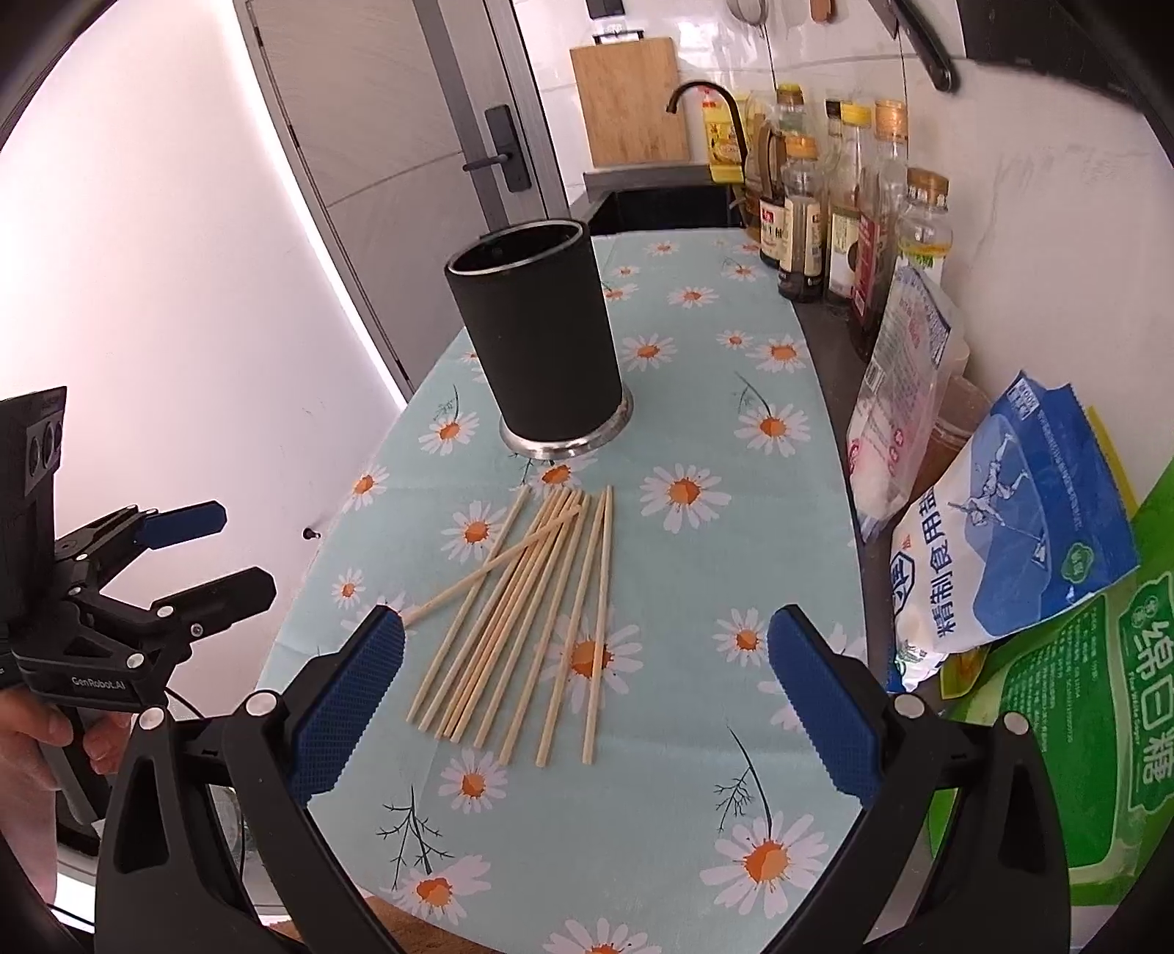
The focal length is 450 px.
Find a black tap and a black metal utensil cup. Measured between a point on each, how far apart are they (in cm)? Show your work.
Black tap: at (739, 133), depth ≈ 72.8 cm
Black metal utensil cup: at (527, 289), depth ≈ 26.5 cm
Offset in the image plane ≈ 76.6 cm
Depth offset = 72.8 - 26.5 = 46.3 cm
Straight-line distance = √(offset in the image plane² + depth offset²) = √(76.6² + 46.3²) = 89.5 cm
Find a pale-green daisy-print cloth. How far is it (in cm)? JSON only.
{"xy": [706, 816], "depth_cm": 17.7}
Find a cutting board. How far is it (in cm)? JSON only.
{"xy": [621, 114], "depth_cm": 84.1}
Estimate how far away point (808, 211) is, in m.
0.373
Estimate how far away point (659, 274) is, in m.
0.562
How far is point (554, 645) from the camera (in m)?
0.262
